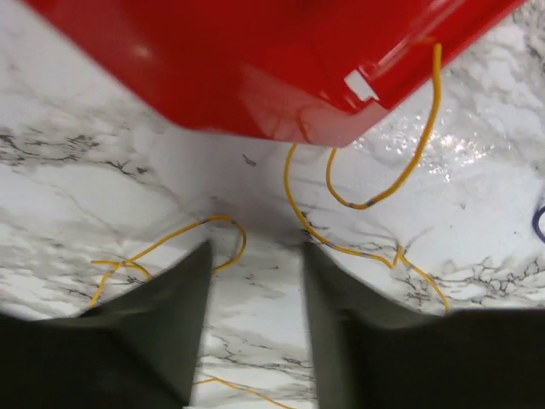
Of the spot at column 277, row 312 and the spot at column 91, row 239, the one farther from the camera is the spot at column 277, row 312.
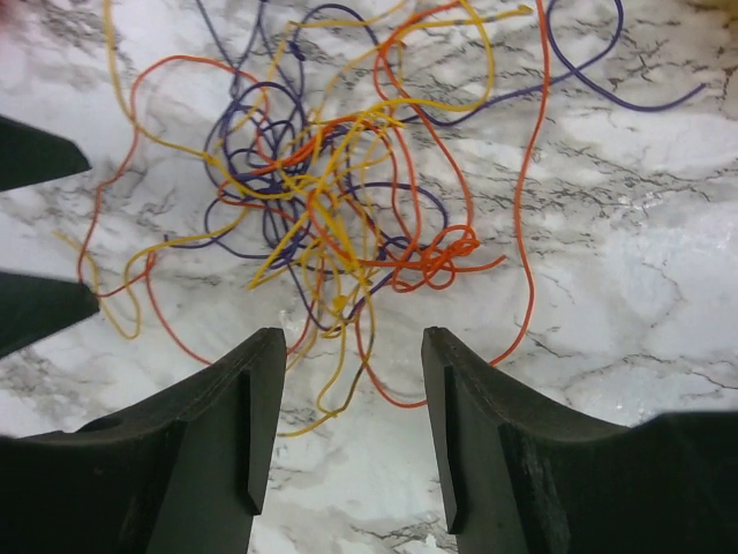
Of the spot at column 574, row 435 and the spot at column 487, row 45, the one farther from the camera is the spot at column 487, row 45.
